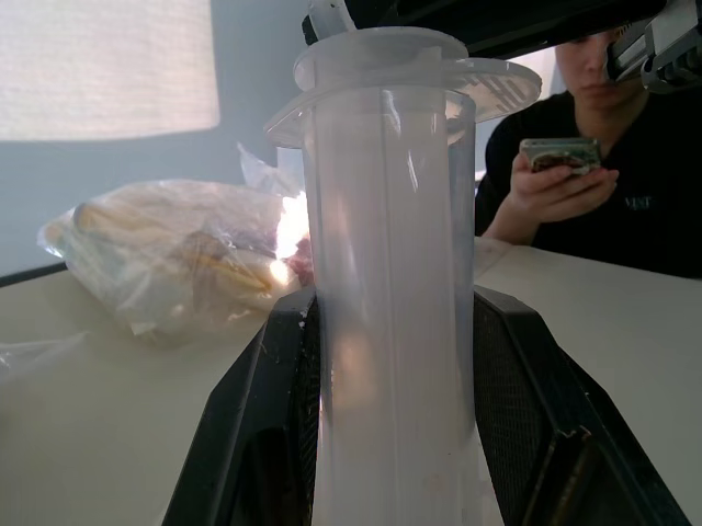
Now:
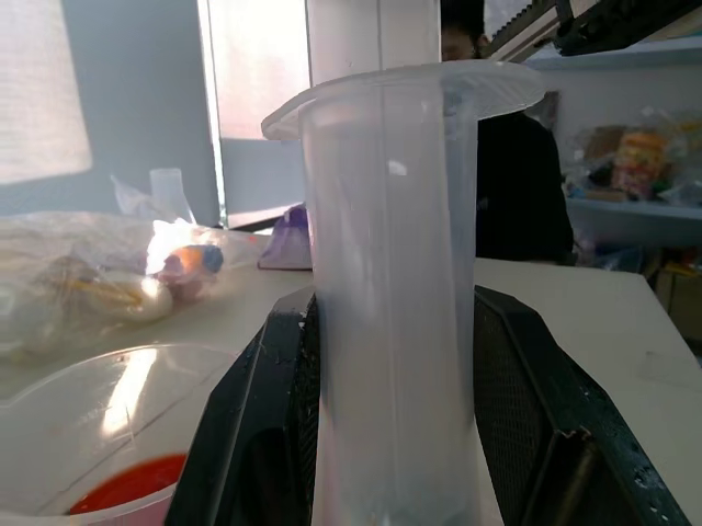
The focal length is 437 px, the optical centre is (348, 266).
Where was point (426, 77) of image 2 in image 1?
moved
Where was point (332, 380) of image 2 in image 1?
moved
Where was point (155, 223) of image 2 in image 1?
[284, 200]
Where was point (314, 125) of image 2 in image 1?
moved
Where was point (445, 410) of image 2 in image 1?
moved
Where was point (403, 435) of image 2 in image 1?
moved
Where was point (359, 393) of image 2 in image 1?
moved
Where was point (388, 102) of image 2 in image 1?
moved
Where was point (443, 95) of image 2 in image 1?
moved
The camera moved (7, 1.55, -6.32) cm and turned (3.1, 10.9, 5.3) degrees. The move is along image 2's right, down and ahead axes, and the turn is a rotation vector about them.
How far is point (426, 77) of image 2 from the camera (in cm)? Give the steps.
Same point in image 1: it moved, so can't triangulate
Estimated depth ≈ 7.5 cm
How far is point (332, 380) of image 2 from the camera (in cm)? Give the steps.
Same point in image 1: it moved, so can't triangulate
Estimated depth ≈ 9.1 cm
